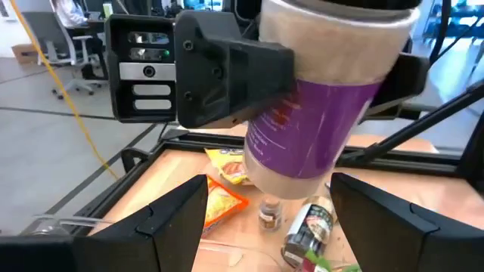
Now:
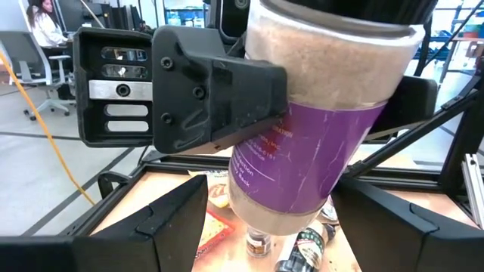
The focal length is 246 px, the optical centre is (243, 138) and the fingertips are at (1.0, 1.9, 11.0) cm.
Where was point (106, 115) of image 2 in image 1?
[133, 94]
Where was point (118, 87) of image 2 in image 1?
[144, 68]
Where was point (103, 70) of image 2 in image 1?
[130, 53]
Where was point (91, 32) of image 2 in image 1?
[120, 18]
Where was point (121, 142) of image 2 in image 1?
[148, 118]
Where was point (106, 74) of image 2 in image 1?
[133, 57]
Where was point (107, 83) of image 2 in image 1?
[135, 65]
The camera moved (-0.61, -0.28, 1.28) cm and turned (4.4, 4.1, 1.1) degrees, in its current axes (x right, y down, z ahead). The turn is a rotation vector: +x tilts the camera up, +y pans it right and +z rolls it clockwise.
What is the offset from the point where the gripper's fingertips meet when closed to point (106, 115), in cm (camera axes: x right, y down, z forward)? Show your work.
Same point in image 1: (133, 94)
Lens distortion: small
Without the rotation = (133, 94) rotated by (-4.4, -4.1, -1.1) degrees = (112, 114)
Parallax in x = 112 − 106 = 6 px, too small to triangulate
Depth by eye ≈ 12.1 cm
Right of the camera = (x − centre x) × depth ÷ focal length = (106 − 243) × 12.1 ÷ 246 = -6.7 cm
Down from the camera = (y − centre y) × depth ÷ focal length = (115 − 138) × 12.1 ÷ 246 = -1.1 cm
From the fingertips = (right, down, depth) − fingertips = (-6.7, -1.1, 12.1) − (1.0, 1.9, 11.0) = (-7.7, -3.0, 1.1) cm
If I closed now, would that point be between the fingertips? no
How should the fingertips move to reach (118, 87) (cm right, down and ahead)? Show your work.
Same point in image 1: (144, 68)
Lens distortion: small
Without the rotation = (144, 68) rotated by (-4.4, -4.1, -1.1) degrees = (124, 88)
Parallax in x = 124 − 118 = 6 px, too small to triangulate
Depth by eye ≈ 11.7 cm
Right of the camera = (x − centre x) × depth ÷ focal length = (118 − 243) × 11.7 ÷ 246 = -5.9 cm
Down from the camera = (y − centre y) × depth ÷ focal length = (87 − 138) × 11.7 ÷ 246 = -2.4 cm
From the fingertips = (right, down, depth) − fingertips = (-5.9, -2.4, 11.7) − (1.0, 1.9, 11.0) = (-6.9, -4.3, 0.7) cm
If I closed now, would that point be between the fingertips? no
